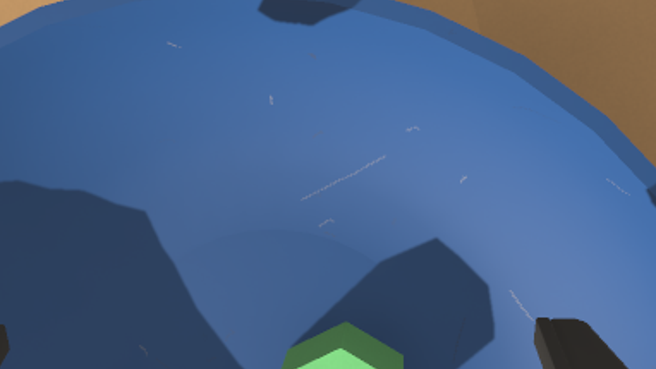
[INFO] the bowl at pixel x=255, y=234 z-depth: 18.1 centimetres
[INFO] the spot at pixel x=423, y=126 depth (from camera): 15.8 centimetres
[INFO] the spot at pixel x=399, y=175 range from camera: 17.0 centimetres
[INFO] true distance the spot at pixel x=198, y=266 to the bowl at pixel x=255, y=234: 1.5 centimetres
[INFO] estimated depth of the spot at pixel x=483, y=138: 15.3 centimetres
